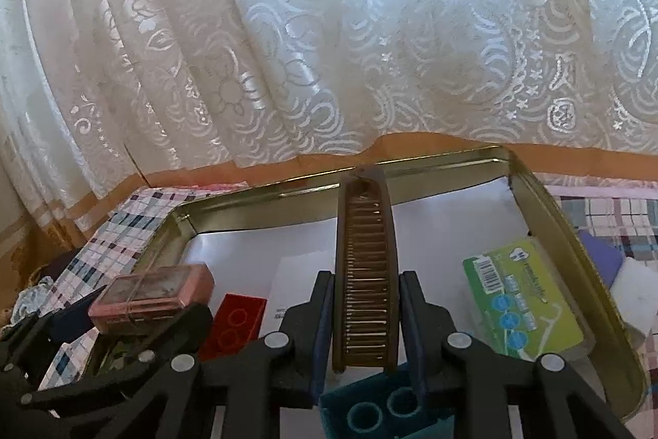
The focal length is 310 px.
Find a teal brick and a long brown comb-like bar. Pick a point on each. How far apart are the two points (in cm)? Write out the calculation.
Teal brick: at (386, 425), depth ≈ 9.2 cm
Long brown comb-like bar: at (367, 272), depth ≈ 12.0 cm
Offset in the image plane ≈ 5.4 cm
Depth offset = 12.0 − 9.2 = 2.8 cm
Straight-line distance = √(offset in the image plane² + depth offset²) = √(5.4² + 2.8²) = 6.1 cm
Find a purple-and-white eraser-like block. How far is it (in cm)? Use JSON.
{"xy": [625, 282], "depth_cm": 13.0}
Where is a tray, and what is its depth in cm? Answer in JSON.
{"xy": [554, 206], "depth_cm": 15.6}
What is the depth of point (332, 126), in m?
0.263
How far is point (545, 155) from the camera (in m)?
0.232
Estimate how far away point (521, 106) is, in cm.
21.4
